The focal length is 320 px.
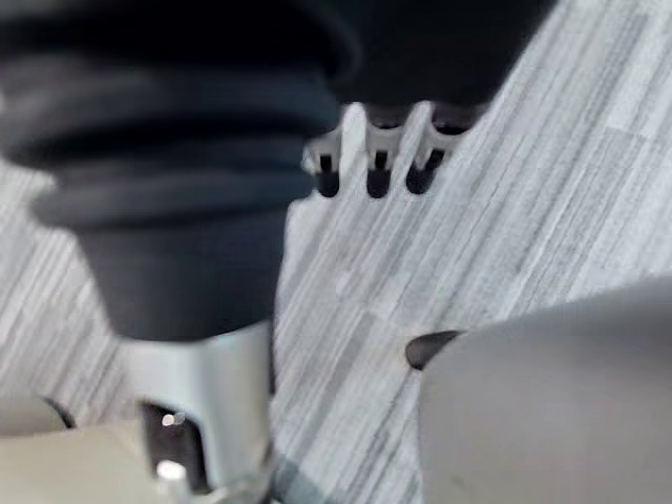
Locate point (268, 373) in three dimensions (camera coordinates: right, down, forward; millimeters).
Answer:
(-12, 21, 62)

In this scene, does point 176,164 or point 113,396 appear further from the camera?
point 113,396

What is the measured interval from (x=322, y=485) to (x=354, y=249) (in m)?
0.47

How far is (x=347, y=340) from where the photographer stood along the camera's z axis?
662mm

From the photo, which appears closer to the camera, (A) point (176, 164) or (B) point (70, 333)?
(A) point (176, 164)

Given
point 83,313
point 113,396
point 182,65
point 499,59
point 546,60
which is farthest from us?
point 83,313

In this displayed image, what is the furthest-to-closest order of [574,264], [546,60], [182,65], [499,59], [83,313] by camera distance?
1. [83,313]
2. [546,60]
3. [574,264]
4. [499,59]
5. [182,65]

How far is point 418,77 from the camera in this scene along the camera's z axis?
0.221ft

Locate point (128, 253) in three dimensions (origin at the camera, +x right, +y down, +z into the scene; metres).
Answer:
(-0.042, -0.002, 0.066)

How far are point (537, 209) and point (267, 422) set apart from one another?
0.69 m

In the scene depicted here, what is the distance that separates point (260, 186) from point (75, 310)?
4.287 feet

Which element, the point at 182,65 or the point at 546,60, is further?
the point at 546,60

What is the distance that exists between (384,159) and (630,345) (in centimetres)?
13.5

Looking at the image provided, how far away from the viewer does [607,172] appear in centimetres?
58.1

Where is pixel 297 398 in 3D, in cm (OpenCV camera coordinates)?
(-6.3, 28.3, 66.5)

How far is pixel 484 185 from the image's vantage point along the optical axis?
0.66m

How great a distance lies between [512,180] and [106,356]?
1138 mm

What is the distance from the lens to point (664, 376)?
0.355ft

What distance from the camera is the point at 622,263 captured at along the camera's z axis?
53.5cm

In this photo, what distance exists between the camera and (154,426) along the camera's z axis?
0.07 meters

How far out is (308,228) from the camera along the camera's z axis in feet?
2.59

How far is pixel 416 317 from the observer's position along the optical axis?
2.046 feet

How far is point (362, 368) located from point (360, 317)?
101 mm
